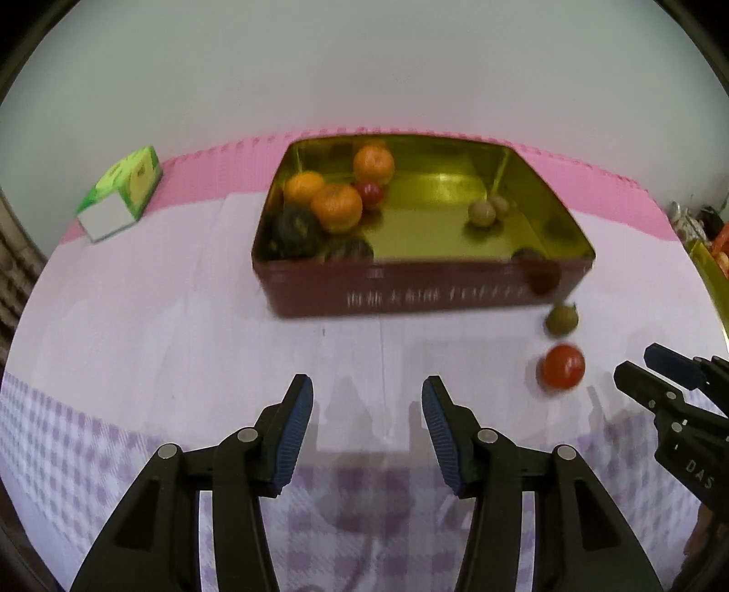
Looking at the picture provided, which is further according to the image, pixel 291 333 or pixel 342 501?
pixel 291 333

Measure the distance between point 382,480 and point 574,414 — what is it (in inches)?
5.24

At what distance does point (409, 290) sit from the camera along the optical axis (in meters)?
0.161

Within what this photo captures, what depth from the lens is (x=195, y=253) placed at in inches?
8.59

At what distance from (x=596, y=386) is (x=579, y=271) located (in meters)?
0.086

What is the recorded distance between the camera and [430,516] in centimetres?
11.5

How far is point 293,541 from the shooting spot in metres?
0.106

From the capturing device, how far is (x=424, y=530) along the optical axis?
111 millimetres

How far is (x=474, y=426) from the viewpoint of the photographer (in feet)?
0.262

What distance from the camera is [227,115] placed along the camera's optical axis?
0.308m

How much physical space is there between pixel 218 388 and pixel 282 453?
0.105 m

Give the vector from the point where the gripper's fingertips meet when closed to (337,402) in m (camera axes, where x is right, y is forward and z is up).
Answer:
(-0.016, 0.021, -0.018)

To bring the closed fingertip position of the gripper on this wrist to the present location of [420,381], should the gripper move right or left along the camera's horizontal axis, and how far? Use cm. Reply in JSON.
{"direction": "right", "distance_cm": 3.1}

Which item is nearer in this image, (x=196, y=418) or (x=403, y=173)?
(x=196, y=418)

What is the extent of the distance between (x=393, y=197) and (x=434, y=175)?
6.7cm

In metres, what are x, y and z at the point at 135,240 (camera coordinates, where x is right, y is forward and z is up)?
(-0.269, 0.236, 0.079)

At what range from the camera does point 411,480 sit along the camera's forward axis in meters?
0.127

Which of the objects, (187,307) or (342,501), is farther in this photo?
(187,307)

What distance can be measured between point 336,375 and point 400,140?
230 mm

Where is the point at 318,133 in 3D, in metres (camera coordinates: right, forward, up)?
(-0.068, 0.338, 0.247)

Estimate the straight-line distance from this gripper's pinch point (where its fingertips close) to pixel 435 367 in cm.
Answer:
5.3

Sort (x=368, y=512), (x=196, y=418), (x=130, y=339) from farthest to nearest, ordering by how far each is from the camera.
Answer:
(x=130, y=339) > (x=196, y=418) > (x=368, y=512)

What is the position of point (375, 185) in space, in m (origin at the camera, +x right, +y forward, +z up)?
(0.007, 0.227, 0.106)

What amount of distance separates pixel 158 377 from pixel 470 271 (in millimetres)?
217

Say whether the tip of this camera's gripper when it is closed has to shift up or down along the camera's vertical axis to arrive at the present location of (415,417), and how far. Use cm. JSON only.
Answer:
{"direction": "down", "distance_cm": 2.6}

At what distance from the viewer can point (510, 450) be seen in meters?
0.066

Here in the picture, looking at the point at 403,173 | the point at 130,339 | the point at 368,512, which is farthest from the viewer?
the point at 403,173
